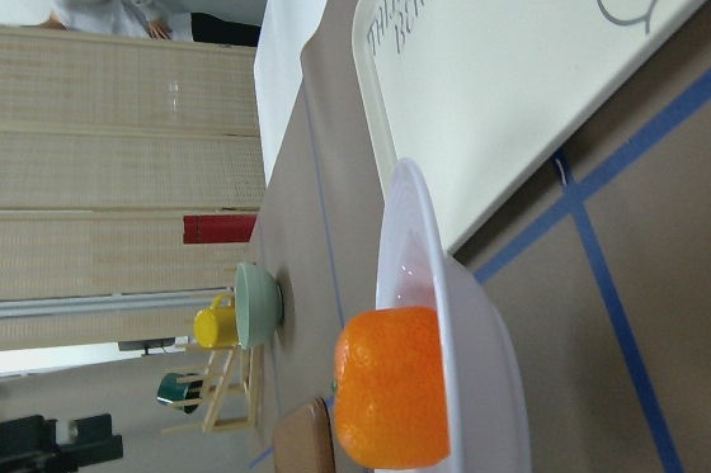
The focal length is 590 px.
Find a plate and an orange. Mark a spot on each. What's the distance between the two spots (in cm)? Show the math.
Plate: at (489, 457), depth ≈ 15.2 cm
Orange: at (390, 422), depth ≈ 19.4 cm
Difference across the image ≈ 2.8 cm
Depth difference = 19.4 - 15.2 = 4.2 cm
Total distance = sqrt(difference across the image^2 + depth difference^2) = sqrt(2.8^2 + 4.2^2) = 5.0 cm
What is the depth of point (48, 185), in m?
1.852
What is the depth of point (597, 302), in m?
0.272
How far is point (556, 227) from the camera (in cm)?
29.9
